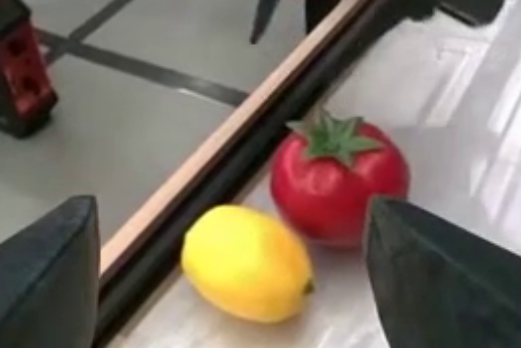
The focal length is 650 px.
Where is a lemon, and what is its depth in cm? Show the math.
Position in the image: (248, 268)
Endpoints: (187, 233), (306, 292)
Span in pixels = √((306 - 187)² + (292 - 233)²) = 133 px
Real span ≈ 6.3 cm
Depth = focal length · real span / span in pixels = 650 · 6.3 / 133 = 30.8 cm
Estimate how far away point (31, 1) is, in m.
2.46
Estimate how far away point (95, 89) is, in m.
1.95
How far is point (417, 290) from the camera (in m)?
0.09
